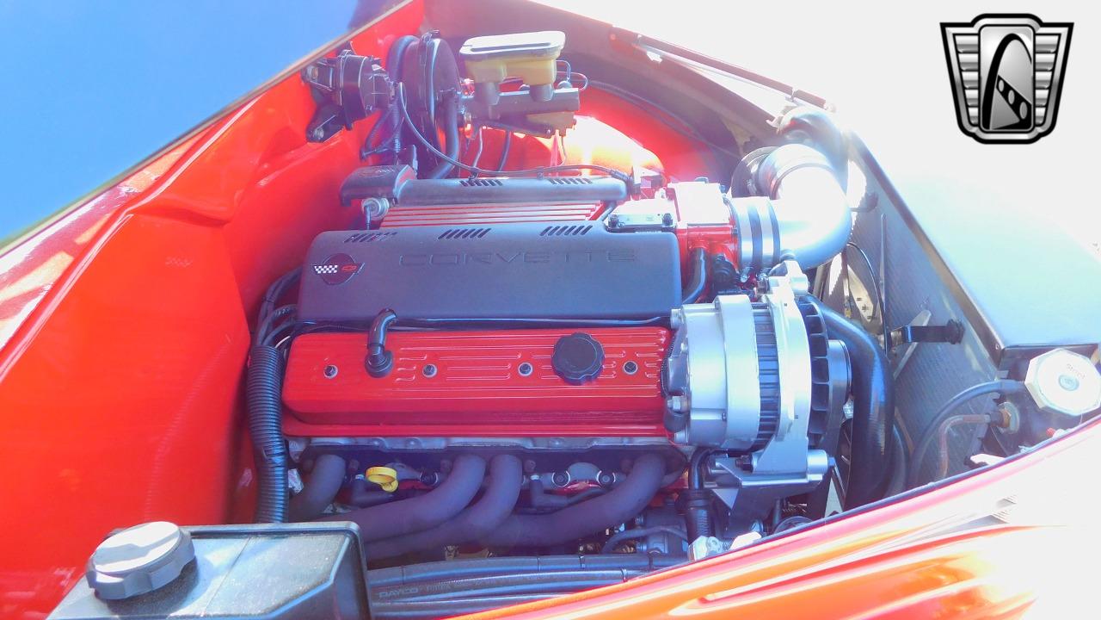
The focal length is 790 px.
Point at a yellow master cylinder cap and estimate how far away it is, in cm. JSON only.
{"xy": [514, 61], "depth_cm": 127.4}
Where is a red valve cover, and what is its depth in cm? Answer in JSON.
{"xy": [475, 387], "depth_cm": 94.7}
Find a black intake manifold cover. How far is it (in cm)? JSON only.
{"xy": [492, 275], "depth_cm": 100.2}
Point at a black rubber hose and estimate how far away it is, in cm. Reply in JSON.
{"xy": [867, 409], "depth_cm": 89.7}
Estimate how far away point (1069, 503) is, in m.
0.57
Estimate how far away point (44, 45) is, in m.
0.52
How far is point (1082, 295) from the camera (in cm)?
80.4
